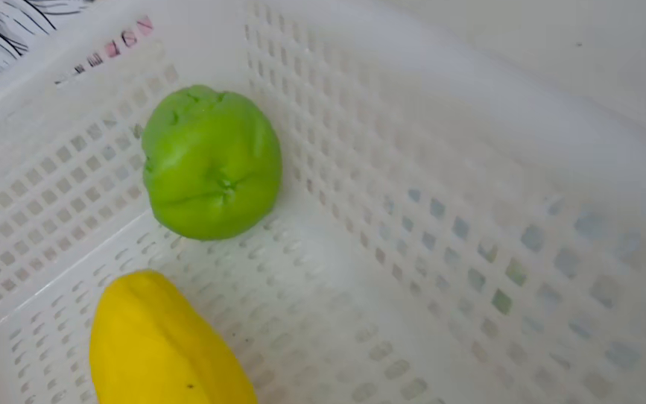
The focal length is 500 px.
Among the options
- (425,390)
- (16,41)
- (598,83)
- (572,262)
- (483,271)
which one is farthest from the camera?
(16,41)

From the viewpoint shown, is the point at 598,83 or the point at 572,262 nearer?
the point at 572,262

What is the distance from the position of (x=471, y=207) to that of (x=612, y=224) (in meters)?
0.04

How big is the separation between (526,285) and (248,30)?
0.16 metres

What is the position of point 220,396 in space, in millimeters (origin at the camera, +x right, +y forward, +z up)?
(-35, 164, -63)

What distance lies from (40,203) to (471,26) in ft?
0.87

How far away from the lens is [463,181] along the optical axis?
0.17 meters

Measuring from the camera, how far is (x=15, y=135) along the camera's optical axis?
0.23 meters

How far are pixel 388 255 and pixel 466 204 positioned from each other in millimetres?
56

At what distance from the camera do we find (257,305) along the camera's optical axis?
0.24m

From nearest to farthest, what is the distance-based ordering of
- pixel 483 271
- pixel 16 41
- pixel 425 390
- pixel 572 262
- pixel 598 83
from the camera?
pixel 572 262 → pixel 483 271 → pixel 425 390 → pixel 598 83 → pixel 16 41

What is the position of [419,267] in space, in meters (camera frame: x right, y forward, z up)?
(0.034, 0.211, -0.025)

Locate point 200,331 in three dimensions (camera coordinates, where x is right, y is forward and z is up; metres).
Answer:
(-0.047, 0.184, -0.047)

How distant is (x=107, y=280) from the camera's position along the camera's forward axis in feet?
0.88

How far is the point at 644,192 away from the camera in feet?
0.43

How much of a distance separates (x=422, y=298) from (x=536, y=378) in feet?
0.15

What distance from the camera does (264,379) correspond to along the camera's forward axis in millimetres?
222

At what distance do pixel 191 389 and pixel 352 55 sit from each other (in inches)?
4.84

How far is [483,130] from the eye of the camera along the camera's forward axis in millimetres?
157

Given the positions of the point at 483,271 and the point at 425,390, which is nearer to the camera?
the point at 483,271

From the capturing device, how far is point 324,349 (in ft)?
0.75

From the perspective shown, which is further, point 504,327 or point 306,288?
point 306,288

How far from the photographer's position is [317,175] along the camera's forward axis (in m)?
0.25
